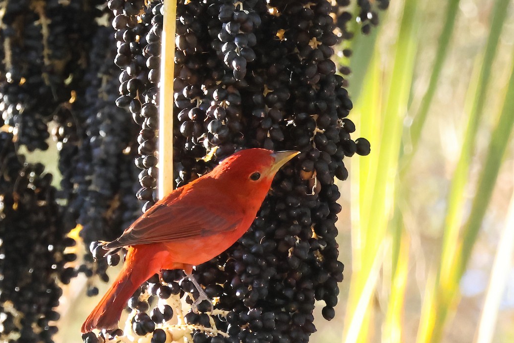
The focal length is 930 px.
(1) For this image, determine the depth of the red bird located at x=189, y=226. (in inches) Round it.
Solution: 23
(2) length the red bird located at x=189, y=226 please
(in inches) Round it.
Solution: 7
